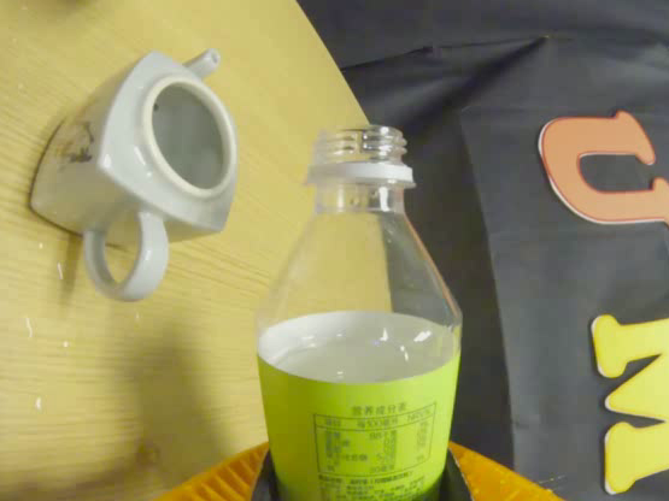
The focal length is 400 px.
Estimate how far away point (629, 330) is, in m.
0.565
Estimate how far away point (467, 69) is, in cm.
61.0
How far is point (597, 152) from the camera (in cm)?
60.2
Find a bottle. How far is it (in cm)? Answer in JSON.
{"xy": [357, 313], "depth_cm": 9.5}
